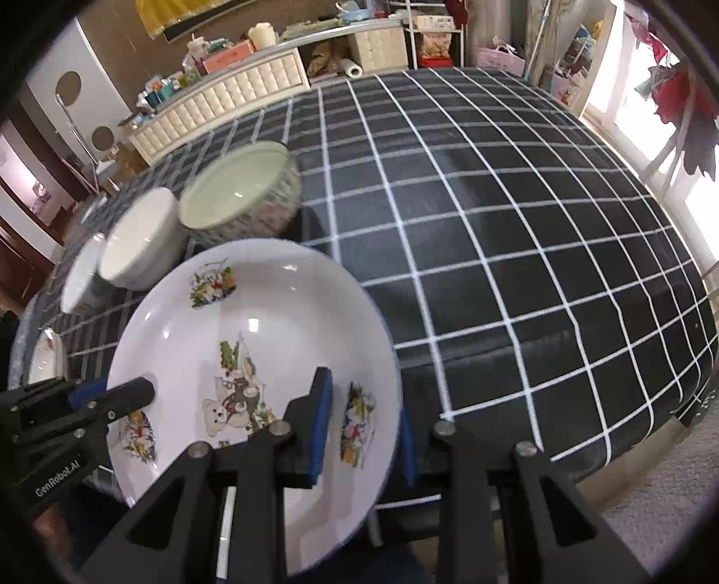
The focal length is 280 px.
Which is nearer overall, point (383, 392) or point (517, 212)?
point (383, 392)

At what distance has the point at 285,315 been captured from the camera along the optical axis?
0.470 ft

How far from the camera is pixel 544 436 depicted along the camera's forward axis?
0.122m

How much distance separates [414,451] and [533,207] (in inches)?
8.52

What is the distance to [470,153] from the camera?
0.227 m

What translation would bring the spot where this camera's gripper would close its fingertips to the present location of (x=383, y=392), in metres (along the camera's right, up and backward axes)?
(0.007, 0.005, 0.032)

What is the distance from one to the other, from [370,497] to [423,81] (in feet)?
1.630

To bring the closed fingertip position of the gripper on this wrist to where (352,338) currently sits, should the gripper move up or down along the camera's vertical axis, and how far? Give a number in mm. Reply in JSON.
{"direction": "up", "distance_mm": 22}

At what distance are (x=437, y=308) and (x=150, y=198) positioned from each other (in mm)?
301

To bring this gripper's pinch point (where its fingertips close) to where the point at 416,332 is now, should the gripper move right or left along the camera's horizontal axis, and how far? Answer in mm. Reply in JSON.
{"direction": "right", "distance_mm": 33}

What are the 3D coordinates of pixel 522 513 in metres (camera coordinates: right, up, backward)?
(0.040, -0.052, -0.044)

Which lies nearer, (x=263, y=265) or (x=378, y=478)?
(x=378, y=478)

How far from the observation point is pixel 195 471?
0.179ft

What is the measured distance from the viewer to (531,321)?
153mm

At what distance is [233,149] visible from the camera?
1.025ft

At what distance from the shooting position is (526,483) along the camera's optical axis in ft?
0.164

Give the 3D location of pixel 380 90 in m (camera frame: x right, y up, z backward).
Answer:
(0.030, 0.325, -0.320)

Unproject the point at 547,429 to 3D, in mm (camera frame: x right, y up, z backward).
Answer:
(111, -73, -124)

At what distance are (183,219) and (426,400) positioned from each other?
0.213 metres

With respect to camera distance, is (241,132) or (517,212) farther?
(241,132)

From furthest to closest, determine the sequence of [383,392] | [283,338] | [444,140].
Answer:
[444,140], [283,338], [383,392]

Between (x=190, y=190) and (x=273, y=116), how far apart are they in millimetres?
244

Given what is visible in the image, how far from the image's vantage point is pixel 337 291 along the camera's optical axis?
0.413 ft

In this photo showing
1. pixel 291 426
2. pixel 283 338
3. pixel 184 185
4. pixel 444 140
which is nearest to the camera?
pixel 291 426

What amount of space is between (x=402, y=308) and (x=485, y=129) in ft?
0.809

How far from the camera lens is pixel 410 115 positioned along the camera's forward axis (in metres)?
0.272

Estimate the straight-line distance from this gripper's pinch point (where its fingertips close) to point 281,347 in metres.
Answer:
0.046
